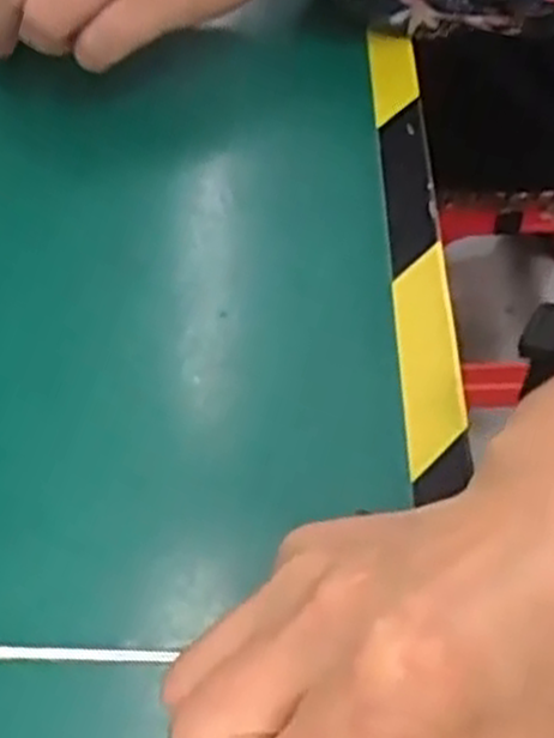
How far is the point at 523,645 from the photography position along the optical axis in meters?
0.21

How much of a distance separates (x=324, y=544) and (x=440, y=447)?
7.7 cm

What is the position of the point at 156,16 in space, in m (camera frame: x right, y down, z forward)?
(-0.045, -0.132, 0.347)

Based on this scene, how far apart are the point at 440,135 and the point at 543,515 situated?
50.4 cm

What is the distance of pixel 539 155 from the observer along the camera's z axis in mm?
703

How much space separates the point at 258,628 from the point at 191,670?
0.02m

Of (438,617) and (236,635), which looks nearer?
(438,617)

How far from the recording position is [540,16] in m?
0.40

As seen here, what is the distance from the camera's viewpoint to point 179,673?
9.08 inches

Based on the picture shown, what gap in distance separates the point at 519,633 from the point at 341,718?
0.04 m

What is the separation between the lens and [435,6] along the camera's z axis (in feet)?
1.26

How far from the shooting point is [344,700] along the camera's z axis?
195mm

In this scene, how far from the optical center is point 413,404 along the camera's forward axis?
1.009 feet

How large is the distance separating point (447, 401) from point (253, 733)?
0.444 ft

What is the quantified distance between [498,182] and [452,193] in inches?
1.73

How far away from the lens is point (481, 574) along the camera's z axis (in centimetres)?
21.5

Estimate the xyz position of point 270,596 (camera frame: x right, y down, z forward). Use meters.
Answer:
(-0.002, 0.054, 0.229)

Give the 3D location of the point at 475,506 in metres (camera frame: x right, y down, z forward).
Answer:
(0.048, 0.034, 0.242)

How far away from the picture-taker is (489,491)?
247mm
